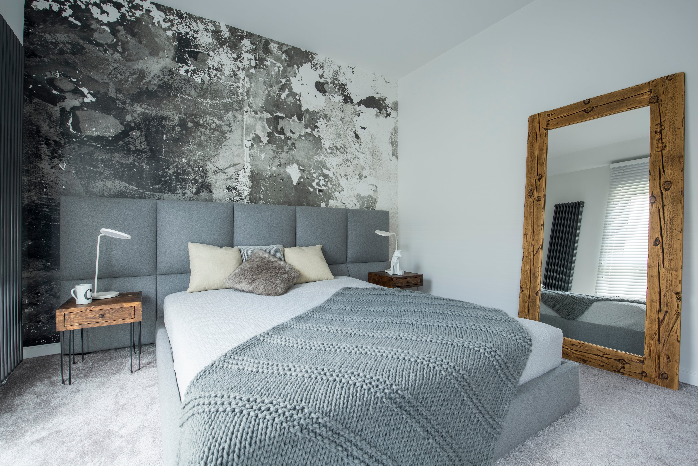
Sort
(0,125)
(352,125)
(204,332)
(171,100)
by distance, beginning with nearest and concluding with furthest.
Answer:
(204,332)
(0,125)
(171,100)
(352,125)

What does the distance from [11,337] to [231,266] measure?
1.41 meters

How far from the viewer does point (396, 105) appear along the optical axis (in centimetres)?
438

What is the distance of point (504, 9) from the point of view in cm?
294

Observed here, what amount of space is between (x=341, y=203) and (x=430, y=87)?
175cm

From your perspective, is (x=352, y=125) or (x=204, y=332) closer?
(x=204, y=332)

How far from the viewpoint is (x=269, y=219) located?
313 centimetres

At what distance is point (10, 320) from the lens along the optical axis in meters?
2.07

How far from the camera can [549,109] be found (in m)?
2.79

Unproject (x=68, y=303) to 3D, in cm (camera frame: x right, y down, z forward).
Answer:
(-187, 47, 216)

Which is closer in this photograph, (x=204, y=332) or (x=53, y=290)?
(x=204, y=332)

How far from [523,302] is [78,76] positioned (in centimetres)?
410

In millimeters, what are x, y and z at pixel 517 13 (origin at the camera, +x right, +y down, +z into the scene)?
(1539, -2005, 2963)

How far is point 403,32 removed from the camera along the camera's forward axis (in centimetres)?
330

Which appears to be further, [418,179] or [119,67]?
[418,179]

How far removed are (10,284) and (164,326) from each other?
94cm

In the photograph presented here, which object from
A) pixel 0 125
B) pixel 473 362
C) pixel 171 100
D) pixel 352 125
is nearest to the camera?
pixel 473 362

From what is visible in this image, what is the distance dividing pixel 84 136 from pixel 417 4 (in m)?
3.00

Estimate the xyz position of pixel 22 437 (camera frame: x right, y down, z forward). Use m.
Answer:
(-1.52, 0.95, 1.51)

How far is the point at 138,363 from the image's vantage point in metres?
2.29

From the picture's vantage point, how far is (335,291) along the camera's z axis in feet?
8.02

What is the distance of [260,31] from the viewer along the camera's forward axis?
129 inches

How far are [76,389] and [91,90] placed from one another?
2216 millimetres
